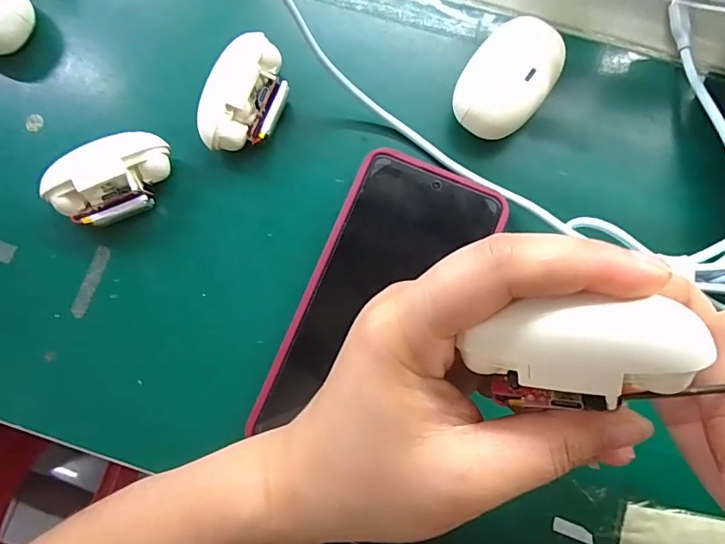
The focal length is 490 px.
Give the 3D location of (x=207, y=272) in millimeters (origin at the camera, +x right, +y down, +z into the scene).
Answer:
(-83, 0, 261)

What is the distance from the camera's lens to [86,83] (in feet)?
0.920

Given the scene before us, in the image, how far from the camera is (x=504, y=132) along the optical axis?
0.837ft

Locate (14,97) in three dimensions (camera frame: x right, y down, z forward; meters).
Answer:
(-0.198, -0.099, 0.277)

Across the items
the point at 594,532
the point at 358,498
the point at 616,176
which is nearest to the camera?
the point at 358,498

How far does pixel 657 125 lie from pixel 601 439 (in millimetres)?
203

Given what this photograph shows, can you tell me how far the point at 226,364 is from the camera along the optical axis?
256 mm

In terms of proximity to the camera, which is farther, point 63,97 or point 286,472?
point 63,97

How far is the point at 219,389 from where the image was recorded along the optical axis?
0.834 feet

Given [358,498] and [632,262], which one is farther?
[358,498]

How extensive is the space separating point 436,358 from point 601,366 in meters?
0.043

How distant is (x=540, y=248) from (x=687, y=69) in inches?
8.77

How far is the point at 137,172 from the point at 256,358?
114 millimetres

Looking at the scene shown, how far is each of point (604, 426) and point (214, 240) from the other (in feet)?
0.670

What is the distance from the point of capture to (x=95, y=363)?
0.255 m

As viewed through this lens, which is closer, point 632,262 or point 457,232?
point 632,262

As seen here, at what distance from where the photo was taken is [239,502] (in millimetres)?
169

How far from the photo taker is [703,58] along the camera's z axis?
0.283m

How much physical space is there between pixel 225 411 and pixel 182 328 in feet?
0.161

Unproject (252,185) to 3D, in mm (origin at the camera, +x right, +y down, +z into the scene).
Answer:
(-61, -48, 272)

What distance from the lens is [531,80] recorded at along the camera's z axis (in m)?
0.248

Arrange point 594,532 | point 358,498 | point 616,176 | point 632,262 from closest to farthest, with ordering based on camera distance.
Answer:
1. point 632,262
2. point 358,498
3. point 594,532
4. point 616,176

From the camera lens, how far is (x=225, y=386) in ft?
0.834
